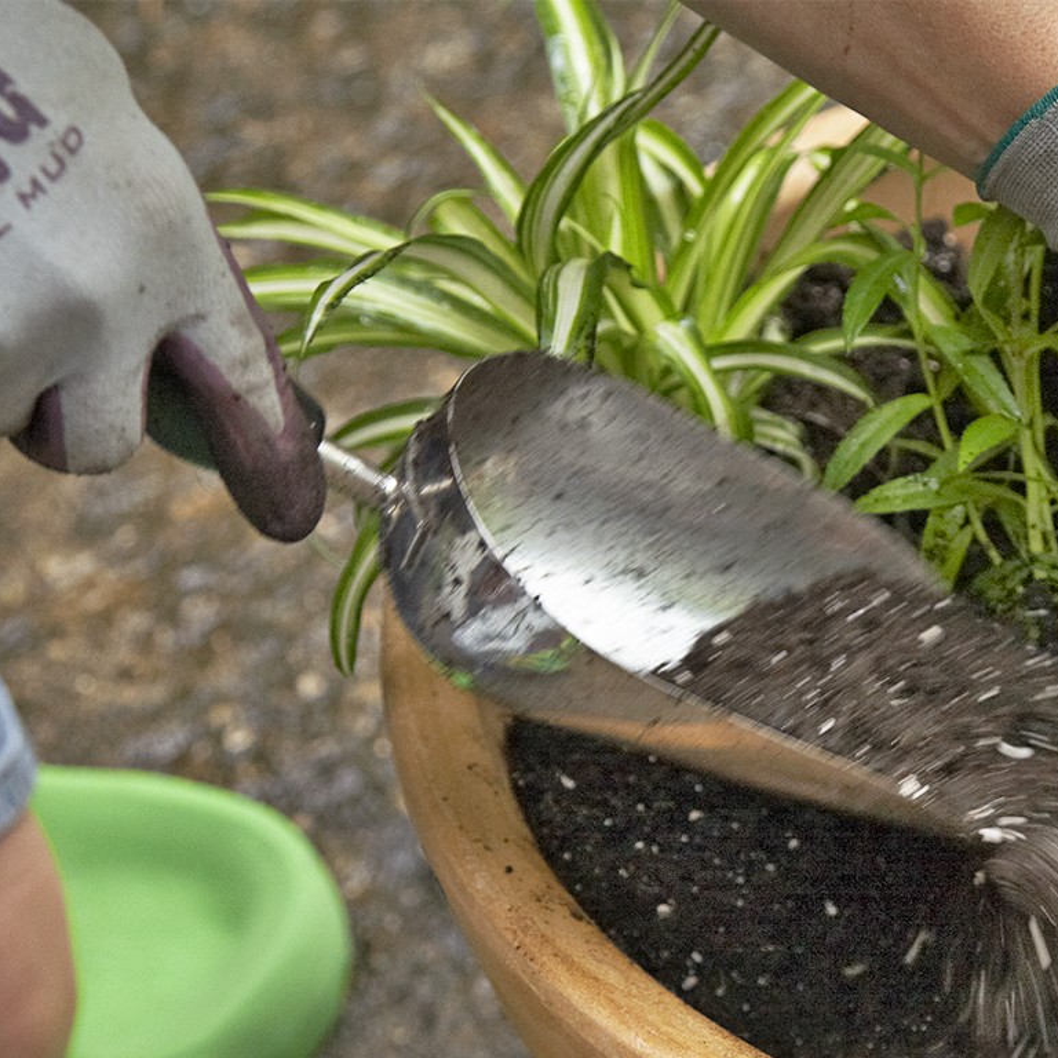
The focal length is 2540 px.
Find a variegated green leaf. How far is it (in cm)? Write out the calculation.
Location: (587, 150)
Endpoints: (517, 240), (704, 25)
Size in the image = √((704 − 517)² + (240 − 25)²) = 285 px
Physical size ≈ 8.2 cm
Distance = focal length × physical size / size in the image = 2540 × 8.2 / 285 = 73.1 cm
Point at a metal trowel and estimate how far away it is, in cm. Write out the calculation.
Location: (615, 565)
Endpoints: (150, 398), (966, 834)
Size in the image = √((966 − 150)² + (834 − 398)²) = 925 px
Physical size ≈ 25.5 cm
Distance = focal length × physical size / size in the image = 2540 × 25.5 / 925 = 70.0 cm
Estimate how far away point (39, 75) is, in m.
0.65
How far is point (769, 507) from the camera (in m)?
0.71
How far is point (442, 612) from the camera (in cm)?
67.6
